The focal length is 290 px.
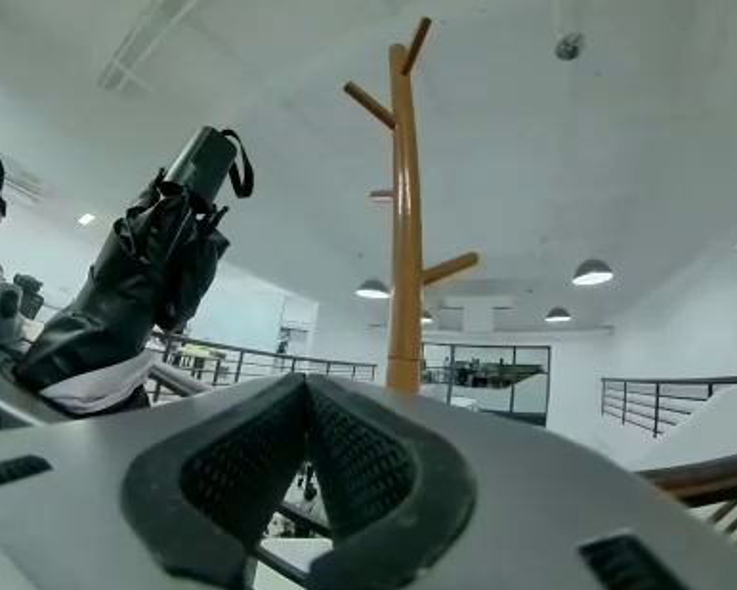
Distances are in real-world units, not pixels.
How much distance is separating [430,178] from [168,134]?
345.5cm

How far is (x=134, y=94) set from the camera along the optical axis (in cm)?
199.1

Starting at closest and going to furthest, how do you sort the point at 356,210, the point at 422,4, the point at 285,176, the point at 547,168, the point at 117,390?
the point at 117,390 < the point at 422,4 < the point at 547,168 < the point at 285,176 < the point at 356,210

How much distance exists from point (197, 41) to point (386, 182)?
276.7 cm

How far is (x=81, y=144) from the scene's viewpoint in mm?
2144

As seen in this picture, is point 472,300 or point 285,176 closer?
point 285,176

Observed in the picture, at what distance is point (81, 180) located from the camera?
2.466 m

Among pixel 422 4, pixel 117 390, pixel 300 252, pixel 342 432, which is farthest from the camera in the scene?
pixel 300 252

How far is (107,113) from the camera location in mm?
2023

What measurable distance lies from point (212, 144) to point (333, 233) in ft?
16.649

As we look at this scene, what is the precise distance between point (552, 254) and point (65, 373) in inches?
232.88

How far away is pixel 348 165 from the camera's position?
11.100ft

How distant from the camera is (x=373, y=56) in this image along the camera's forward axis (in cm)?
194.9

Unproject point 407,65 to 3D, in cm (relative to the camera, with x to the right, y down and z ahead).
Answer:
(7.5, -33.7, 35.5)

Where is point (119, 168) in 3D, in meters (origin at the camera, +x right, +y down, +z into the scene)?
(-3.318, -1.579, 2.703)

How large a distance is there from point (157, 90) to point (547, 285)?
23.855ft

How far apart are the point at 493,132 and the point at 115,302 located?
11.261 feet

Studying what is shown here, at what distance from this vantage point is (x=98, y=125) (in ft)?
6.814

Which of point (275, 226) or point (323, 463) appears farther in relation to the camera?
point (275, 226)

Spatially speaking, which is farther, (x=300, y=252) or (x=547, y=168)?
(x=300, y=252)

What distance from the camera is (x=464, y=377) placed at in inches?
284.07

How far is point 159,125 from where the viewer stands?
2.481 meters

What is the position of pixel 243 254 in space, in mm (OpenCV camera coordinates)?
(-2186, -658, 4724)
